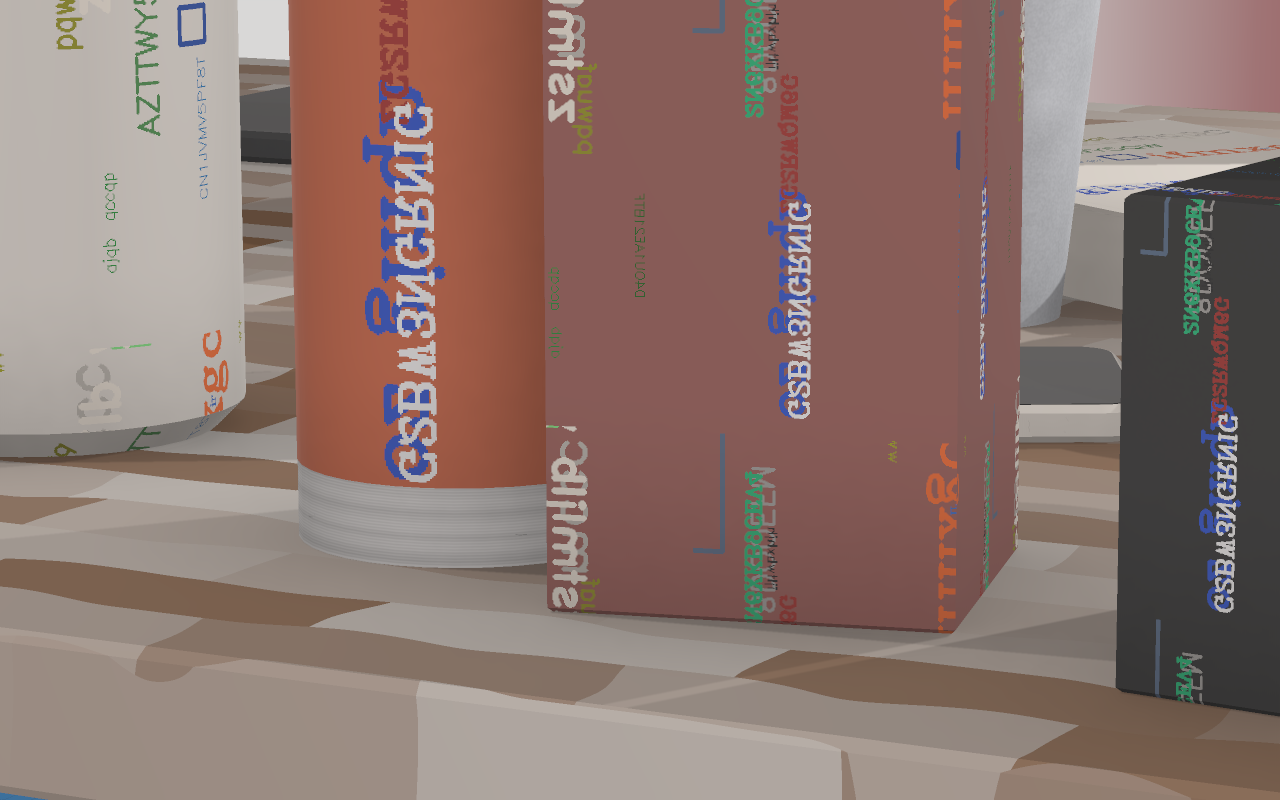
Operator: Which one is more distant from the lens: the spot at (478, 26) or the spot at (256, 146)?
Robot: the spot at (256, 146)
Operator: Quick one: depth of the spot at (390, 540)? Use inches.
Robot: 30 inches
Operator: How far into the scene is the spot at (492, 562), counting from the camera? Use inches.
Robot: 30 inches
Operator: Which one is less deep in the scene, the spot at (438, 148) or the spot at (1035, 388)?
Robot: the spot at (438, 148)
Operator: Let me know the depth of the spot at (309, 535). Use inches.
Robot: 31 inches
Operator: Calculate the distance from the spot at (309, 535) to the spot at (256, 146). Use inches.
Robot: 22 inches
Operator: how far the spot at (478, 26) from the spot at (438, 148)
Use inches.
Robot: 1 inch
